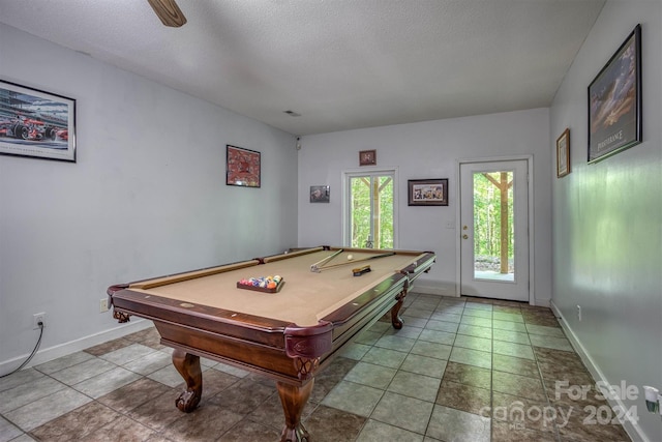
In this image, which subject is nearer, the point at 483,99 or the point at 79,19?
the point at 79,19

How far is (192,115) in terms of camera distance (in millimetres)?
3639

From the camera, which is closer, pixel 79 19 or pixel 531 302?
pixel 79 19

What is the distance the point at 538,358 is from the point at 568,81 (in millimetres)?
2544

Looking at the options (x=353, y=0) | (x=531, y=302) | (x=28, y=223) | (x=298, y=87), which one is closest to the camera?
(x=353, y=0)

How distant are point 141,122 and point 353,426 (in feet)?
10.7

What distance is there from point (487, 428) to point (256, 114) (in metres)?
4.15

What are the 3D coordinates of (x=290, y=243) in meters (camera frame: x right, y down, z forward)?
(-0.70, 0.39, 5.36)

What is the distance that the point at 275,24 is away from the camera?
2223 millimetres

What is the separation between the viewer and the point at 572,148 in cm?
280

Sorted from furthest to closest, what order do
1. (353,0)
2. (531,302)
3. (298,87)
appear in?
(531,302)
(298,87)
(353,0)

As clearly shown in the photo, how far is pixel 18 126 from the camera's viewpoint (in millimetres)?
2336

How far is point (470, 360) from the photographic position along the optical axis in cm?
253

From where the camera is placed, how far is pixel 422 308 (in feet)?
12.8

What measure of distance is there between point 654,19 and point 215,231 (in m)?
3.99

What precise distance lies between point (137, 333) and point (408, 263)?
275 cm

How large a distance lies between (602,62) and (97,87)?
13.0ft

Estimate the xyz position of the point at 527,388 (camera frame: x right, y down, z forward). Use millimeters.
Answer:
(1323, 1131, 2113)

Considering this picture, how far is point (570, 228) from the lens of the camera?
288 cm

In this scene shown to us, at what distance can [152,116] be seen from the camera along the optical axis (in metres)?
3.24

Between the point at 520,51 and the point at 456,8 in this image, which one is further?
the point at 520,51

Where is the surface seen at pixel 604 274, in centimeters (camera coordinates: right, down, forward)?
(176, 35, 202)

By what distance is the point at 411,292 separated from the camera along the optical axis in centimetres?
466
